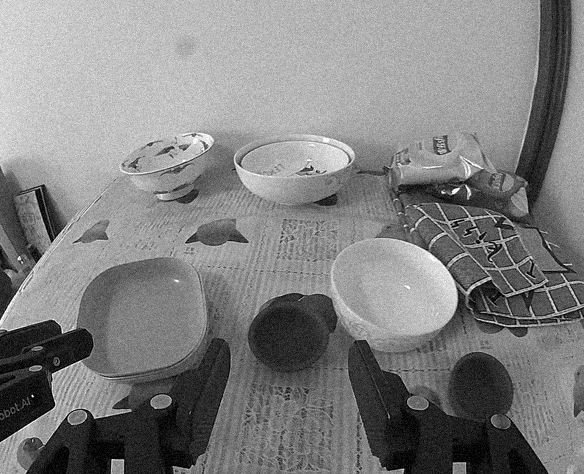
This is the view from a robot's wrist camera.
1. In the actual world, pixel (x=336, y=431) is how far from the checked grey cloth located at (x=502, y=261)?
299 millimetres
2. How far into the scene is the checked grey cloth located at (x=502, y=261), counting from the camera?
315 millimetres
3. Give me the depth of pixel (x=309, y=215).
435 millimetres
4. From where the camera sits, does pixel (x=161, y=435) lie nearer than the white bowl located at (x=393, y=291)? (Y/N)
Y
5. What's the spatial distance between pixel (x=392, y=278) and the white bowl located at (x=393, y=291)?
13 millimetres
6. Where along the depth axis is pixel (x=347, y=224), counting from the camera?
422 millimetres
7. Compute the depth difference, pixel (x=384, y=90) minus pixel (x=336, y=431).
295 millimetres
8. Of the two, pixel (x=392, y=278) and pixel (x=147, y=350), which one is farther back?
pixel (x=392, y=278)
